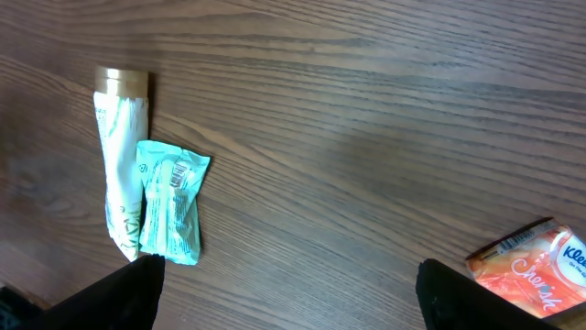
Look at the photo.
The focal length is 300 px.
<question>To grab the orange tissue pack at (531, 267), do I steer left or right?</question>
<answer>right</answer>
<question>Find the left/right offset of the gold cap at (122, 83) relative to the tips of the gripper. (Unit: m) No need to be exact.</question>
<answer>0.16 meters left</answer>
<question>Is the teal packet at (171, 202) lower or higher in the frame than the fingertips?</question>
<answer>higher</answer>
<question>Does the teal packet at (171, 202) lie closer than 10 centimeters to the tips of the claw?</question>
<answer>no</answer>
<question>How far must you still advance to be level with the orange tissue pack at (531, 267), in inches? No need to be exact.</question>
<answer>approximately 4 inches</answer>
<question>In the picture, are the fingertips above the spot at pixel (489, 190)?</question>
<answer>no</answer>
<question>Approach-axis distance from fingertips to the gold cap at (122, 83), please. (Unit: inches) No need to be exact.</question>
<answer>approximately 8 inches</answer>
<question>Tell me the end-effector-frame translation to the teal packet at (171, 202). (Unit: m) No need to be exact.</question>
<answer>0.12 meters left / 0.09 meters down / 0.19 meters forward</answer>
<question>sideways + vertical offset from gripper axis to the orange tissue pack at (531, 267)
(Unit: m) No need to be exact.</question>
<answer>0.17 meters right / 0.08 meters down</answer>
